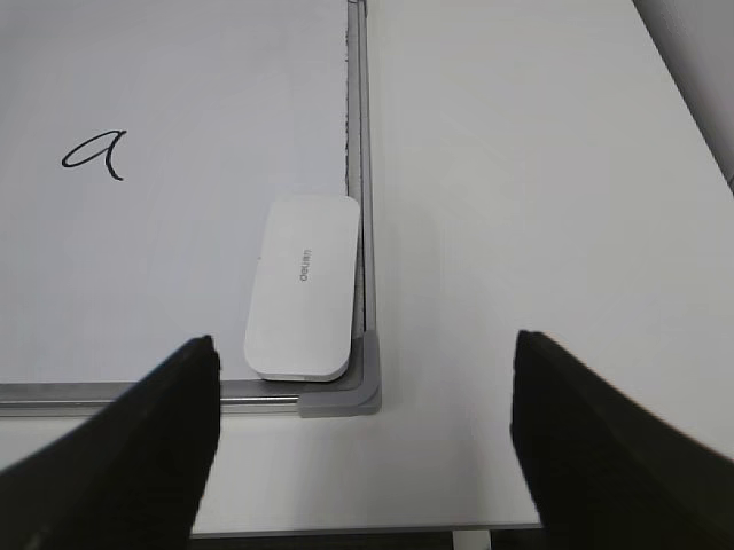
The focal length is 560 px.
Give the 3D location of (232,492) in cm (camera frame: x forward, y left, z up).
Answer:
(30.7, 7.4, -12.9)

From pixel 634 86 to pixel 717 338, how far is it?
247 millimetres

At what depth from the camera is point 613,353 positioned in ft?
1.16

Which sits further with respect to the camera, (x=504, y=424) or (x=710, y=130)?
(x=710, y=130)

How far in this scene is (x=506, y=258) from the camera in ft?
1.29

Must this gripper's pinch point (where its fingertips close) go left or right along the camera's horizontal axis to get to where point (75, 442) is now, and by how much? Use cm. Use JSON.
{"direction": "left", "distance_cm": 4.0}

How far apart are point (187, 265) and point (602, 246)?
11.41 inches

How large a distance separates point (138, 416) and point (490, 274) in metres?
0.32

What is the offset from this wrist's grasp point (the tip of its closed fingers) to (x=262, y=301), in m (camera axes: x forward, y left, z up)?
(0.212, 0.063, -0.003)

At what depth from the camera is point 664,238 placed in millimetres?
402

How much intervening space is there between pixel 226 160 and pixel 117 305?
0.459 feet

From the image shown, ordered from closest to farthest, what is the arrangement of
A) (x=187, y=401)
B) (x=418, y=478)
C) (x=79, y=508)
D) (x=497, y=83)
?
(x=79, y=508), (x=187, y=401), (x=418, y=478), (x=497, y=83)

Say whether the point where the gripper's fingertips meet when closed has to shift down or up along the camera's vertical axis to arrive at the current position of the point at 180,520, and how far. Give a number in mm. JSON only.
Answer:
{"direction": "down", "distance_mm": 20}

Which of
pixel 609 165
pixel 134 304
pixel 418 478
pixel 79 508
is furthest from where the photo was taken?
pixel 609 165

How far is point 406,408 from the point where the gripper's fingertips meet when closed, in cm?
22.3

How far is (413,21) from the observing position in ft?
1.82

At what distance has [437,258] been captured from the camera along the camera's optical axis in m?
0.39

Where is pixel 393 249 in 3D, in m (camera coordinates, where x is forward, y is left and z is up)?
(0.399, -0.017, 0.003)

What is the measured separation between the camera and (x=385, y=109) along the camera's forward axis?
48.2 cm

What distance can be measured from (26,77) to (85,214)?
0.18 m

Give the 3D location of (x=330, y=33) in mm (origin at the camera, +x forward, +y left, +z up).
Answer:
(538, 37, 210)

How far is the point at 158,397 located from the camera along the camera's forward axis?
0.09 m

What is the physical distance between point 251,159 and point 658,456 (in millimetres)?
403

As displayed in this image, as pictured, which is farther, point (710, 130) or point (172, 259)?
point (710, 130)

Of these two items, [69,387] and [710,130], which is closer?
[69,387]

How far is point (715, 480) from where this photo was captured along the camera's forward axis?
70 mm

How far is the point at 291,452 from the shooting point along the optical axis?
319 mm
